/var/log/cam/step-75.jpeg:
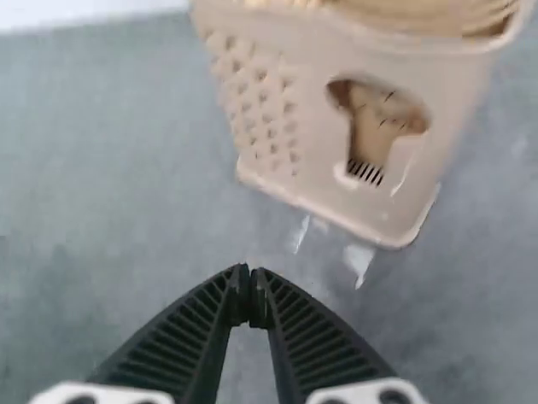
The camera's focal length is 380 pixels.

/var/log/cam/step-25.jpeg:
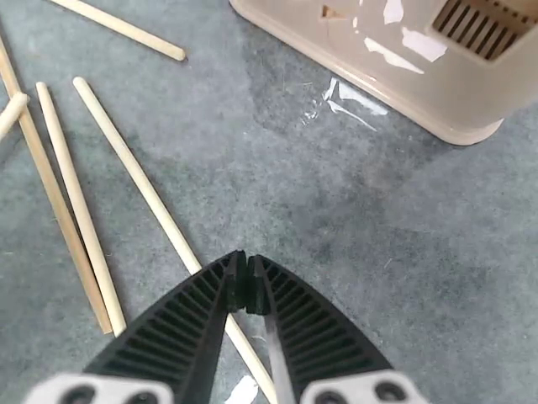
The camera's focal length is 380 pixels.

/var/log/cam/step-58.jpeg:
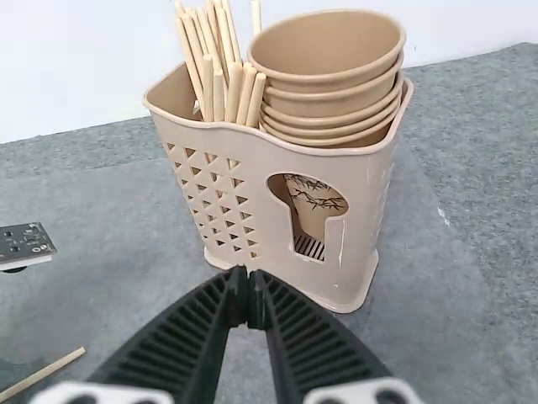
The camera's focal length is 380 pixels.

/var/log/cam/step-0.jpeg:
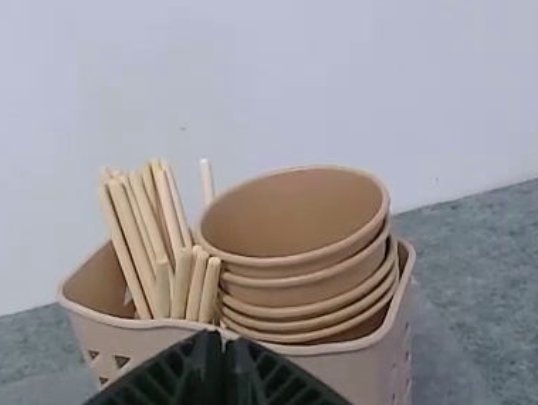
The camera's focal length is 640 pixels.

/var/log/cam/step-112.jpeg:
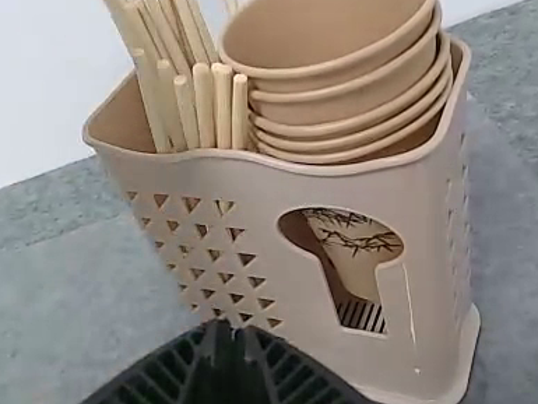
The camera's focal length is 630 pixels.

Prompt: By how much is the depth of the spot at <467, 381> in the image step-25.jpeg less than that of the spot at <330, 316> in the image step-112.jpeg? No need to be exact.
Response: 12 cm.

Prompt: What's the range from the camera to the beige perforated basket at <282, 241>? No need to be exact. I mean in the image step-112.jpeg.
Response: Around 26 cm.

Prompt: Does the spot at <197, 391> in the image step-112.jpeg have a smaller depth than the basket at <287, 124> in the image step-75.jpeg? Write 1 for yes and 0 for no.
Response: 1

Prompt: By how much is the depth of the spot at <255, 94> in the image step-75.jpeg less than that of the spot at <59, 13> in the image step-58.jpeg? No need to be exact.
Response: 19 cm.

